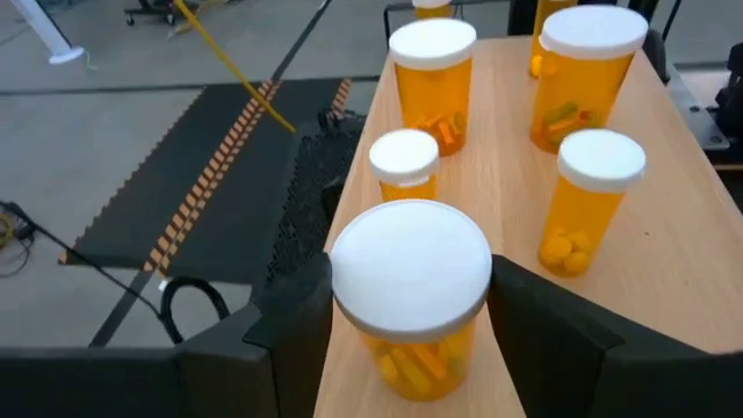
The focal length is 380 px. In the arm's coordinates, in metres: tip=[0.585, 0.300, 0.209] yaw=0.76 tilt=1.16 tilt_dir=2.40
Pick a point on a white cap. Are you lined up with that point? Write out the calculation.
White cap: pixel (348, 290)
Where the gripper would land if lowered vertically: (409, 278)
Offset right in the image ~ -0.015 m
Offset up in the image ~ -0.009 m
Image right, in the arm's axes = (cos(yaw), sin(yaw)) = (cos(0.76), sin(0.76)) = (0.725, 0.689)
Image up, in the arm's axes = (-sin(yaw), cos(yaw)) = (-0.689, 0.725)
Move = offset right * image right + offset up * image up = -0.015 * (0.725, 0.689) + (-0.009) * (-0.689, 0.725) = (-0.005, -0.017) m
Target = tip + move = (0.585, 0.300) + (-0.005, -0.017) = (0.580, 0.283) m
Distance to move = sqrt((-0.005)**2 + (-0.017)**2) = 0.018 m
Lined up (within 0.02 m)? 0.018 < 0.02, so yes
